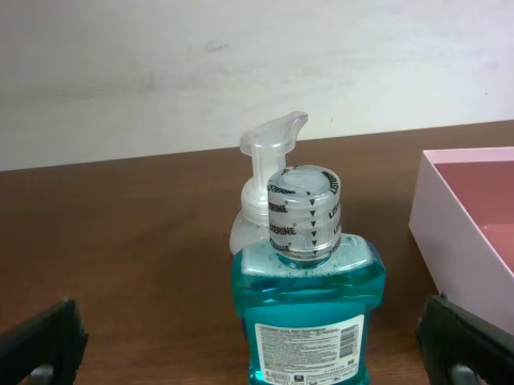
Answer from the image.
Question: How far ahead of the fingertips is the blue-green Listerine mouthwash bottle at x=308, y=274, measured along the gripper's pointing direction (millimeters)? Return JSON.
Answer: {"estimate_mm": 53}

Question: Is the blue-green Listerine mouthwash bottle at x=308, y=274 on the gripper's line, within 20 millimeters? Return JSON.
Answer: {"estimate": false}

